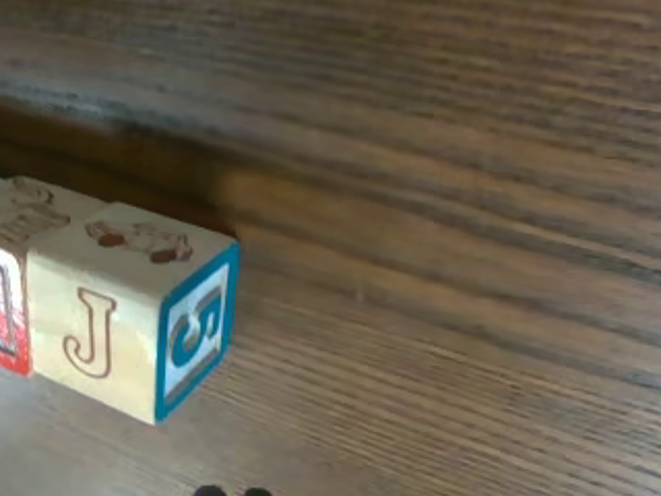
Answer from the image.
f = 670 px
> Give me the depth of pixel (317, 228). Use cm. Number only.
13.0
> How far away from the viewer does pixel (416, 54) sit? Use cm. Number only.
11.2
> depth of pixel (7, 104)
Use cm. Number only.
14.5
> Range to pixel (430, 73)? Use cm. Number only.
11.2
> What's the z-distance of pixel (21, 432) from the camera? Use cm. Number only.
19.2
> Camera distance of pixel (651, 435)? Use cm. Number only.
12.3
